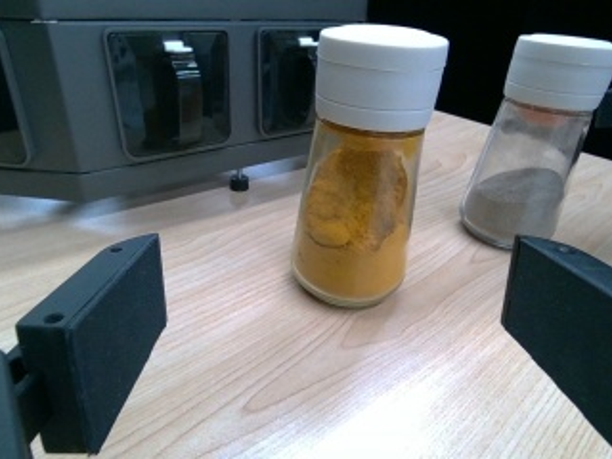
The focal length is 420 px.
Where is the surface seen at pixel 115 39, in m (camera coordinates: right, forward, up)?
(-0.110, 0.235, 0.110)

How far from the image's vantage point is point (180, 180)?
0.30m

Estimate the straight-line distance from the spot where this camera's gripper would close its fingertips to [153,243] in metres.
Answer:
0.05

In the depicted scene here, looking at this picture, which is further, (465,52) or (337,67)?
(465,52)

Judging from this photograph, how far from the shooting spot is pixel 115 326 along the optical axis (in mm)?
76

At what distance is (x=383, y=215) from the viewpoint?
19.3 centimetres

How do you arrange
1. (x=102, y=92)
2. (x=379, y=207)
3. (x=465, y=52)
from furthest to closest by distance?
(x=465, y=52), (x=102, y=92), (x=379, y=207)

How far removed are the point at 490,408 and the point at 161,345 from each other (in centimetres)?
14.3

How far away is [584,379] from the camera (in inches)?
3.05

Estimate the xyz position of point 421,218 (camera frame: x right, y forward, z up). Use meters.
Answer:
(0.087, 0.317, 0.008)

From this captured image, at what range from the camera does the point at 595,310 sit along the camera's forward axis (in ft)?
0.24

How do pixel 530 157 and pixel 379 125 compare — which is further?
pixel 530 157

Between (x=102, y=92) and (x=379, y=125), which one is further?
(x=102, y=92)

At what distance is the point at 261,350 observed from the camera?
189 millimetres

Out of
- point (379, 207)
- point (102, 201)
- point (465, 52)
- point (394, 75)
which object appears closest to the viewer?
point (394, 75)

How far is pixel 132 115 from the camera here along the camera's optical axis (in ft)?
0.85

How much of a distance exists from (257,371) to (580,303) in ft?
0.43

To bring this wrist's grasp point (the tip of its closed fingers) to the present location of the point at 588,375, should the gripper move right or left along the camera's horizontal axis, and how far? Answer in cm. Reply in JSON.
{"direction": "right", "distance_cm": 4.5}

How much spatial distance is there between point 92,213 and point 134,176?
4.4 cm

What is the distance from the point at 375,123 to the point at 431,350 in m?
0.11

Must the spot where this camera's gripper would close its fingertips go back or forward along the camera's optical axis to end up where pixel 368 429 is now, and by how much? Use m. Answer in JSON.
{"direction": "forward", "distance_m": 0.044}

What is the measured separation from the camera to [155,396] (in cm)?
16.3

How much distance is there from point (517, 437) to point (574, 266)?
11.1cm

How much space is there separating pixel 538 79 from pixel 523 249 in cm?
18.9

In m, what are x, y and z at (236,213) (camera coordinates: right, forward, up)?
(-0.051, 0.303, 0.012)

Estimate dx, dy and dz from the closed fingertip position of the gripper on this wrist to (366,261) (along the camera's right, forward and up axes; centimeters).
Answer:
(2.2, 8.9, -0.8)

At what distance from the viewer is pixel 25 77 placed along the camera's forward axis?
228 mm
